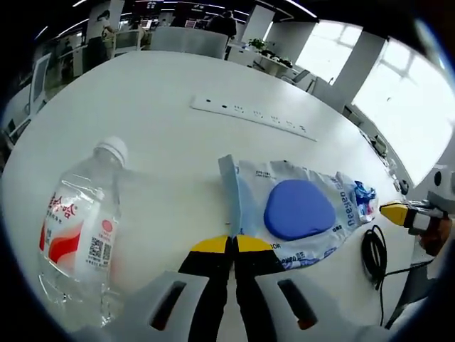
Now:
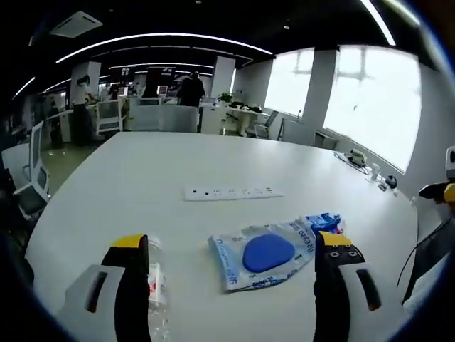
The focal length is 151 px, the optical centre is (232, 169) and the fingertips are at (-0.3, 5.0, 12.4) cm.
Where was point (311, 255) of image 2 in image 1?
[351, 230]
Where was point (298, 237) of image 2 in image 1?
[339, 200]
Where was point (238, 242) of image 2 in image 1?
[263, 180]
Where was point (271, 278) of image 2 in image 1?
[301, 256]
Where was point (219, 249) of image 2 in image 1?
[237, 180]
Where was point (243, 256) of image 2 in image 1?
[266, 207]
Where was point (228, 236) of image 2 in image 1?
[250, 166]
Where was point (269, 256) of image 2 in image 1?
[303, 217]
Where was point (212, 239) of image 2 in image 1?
[229, 161]
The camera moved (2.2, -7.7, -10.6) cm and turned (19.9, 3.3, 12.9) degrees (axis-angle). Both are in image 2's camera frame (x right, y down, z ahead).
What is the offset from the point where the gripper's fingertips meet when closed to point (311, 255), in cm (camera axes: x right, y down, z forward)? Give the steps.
Same point in image 1: (351, 230)
Lens distortion: too large to triangulate
Depth by eye ≈ 24.0 cm
Right of the camera ≈ 16.4 cm
Down from the camera ≈ 17.6 cm
From the fingertips = (right, down, depth) − fingertips = (16.4, 17.6, 24.0) − (-0.3, 5.0, 12.4) = (16.7, 12.6, 11.6) cm
Is that point where the fingertips would close? no
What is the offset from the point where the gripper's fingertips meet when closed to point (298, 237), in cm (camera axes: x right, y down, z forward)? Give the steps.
Same point in image 1: (339, 200)
Lens distortion: too large to triangulate
Depth by eye ≈ 27.9 cm
Right of the camera ≈ 14.5 cm
Down from the camera ≈ 14.7 cm
From the fingertips = (right, down, depth) − fingertips = (14.5, 14.7, 27.9) − (-0.3, 5.0, 12.4) = (14.8, 9.7, 15.5) cm
Is that point where the fingertips would close? no
